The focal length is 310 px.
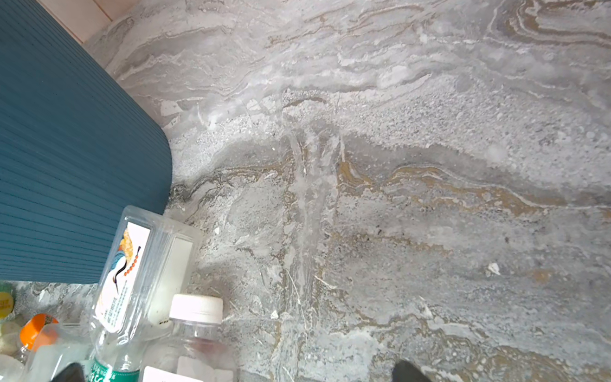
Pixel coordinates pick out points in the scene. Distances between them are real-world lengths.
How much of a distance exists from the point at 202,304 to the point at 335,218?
0.383 ft

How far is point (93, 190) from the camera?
8.41 inches

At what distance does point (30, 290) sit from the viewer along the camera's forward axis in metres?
0.310

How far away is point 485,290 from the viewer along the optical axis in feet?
0.700

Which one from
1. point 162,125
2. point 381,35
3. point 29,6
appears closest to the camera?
point 29,6

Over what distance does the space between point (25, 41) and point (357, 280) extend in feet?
0.848

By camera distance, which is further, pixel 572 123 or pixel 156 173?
pixel 156 173

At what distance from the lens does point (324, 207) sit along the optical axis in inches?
10.04

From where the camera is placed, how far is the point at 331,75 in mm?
295

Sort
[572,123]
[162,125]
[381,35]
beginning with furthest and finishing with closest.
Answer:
[162,125]
[381,35]
[572,123]

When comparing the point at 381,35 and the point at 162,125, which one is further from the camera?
the point at 162,125

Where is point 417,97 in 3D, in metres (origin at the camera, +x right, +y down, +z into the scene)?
(0.082, -0.067, 0.267)

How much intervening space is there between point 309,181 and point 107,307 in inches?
7.20

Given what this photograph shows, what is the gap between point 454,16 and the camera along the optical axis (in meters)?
0.283

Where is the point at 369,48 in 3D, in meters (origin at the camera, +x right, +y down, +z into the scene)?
(0.052, -0.116, 0.294)

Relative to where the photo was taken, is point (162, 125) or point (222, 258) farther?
point (162, 125)

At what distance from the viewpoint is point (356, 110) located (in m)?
0.277

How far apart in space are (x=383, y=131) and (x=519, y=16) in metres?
0.117

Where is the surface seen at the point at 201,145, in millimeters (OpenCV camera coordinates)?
(-109, -45, 310)

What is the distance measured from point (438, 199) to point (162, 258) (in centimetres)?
20.0

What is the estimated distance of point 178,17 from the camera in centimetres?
39.1

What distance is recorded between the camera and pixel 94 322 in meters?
0.211

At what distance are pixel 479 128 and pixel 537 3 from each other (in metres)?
0.098
